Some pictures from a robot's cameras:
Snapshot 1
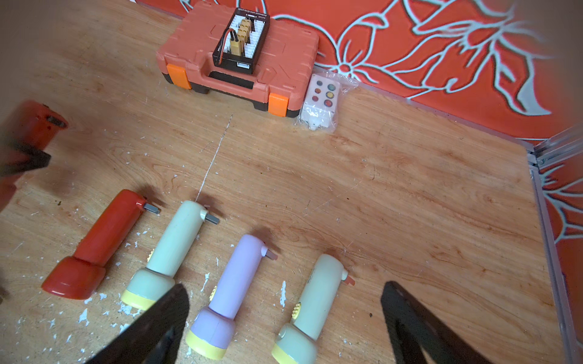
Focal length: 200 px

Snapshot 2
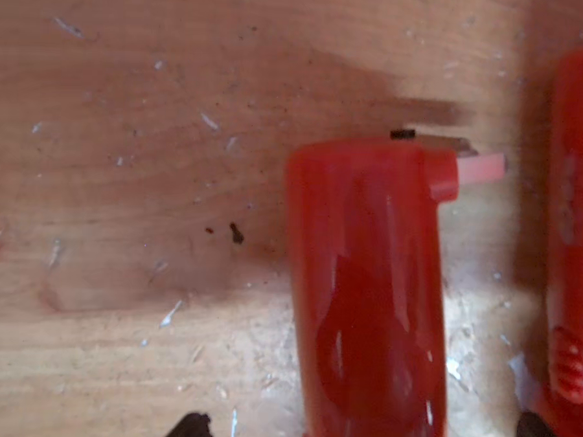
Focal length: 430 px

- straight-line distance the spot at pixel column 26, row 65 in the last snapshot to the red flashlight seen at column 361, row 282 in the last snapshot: 9.8 centimeters
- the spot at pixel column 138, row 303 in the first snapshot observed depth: 21.6 centimeters
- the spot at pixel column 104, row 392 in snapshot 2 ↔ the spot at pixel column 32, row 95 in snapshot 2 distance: 8.0 centimeters
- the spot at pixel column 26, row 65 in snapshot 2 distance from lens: 11.8 centimeters
